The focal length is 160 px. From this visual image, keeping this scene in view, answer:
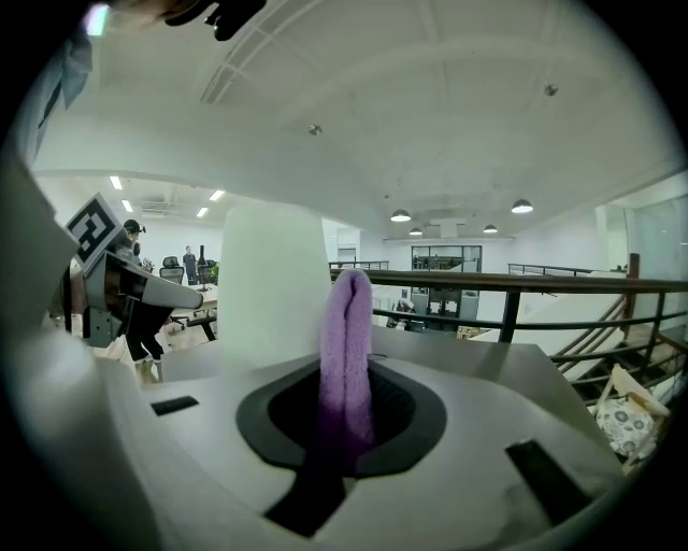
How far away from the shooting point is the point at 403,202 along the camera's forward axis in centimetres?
470.5

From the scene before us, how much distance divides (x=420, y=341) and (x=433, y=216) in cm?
576.1

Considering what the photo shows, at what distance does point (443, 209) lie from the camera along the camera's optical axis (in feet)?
15.670

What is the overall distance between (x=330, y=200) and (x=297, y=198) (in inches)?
35.74

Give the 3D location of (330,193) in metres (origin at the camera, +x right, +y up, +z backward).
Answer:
(-0.361, 1.821, -3.505)

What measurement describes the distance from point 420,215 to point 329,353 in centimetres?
623.2

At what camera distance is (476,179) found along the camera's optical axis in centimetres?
308.1

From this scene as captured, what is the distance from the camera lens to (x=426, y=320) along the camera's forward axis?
763 millimetres

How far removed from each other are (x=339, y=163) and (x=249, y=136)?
1.931 m

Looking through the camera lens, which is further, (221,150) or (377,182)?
(377,182)

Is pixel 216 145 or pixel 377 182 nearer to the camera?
pixel 216 145

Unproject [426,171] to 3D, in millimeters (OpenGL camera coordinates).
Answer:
(1882, 2368, -3232)

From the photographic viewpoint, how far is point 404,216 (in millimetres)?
3723

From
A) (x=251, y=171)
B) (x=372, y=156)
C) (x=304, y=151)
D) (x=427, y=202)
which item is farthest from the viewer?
(x=427, y=202)

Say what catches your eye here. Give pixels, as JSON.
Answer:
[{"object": "shade", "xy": [274, 285]}, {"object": "cloth", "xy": [346, 334]}]

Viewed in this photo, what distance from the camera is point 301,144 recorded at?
8.059 feet

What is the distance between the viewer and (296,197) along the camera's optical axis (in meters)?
2.961

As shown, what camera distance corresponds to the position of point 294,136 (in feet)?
7.481
